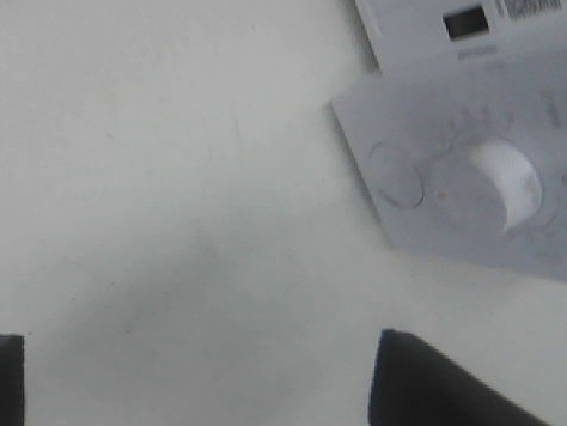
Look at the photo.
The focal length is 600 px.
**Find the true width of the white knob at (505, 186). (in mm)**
Around 37 mm, I'd say.

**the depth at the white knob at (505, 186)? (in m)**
0.215 m, roughly.

